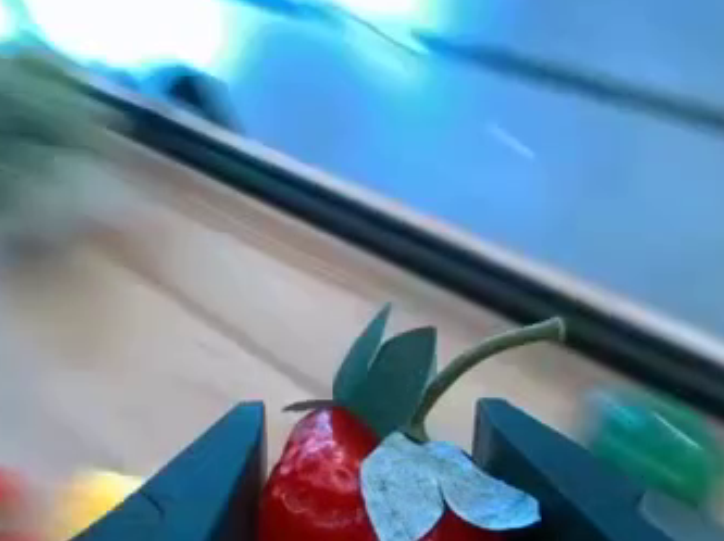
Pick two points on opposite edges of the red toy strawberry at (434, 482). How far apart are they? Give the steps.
True size ~ 3.1 cm
Endpoints: (279, 461), (526, 496)
Size in the image = sqrt((526 - 279)**2 + (496 - 461)**2) = 249 px
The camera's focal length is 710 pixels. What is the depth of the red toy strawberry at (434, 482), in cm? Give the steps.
Distance = focal length * true size / size in the image = 710 * 3.1 / 249 = 8.8 cm
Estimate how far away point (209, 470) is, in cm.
8.2
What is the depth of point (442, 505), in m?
0.085
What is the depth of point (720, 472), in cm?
27.4
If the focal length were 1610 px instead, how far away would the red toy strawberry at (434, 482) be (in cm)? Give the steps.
Distance = focal length * true size / size in the image = 1610 * 3.1 / 249 = 20.0 cm
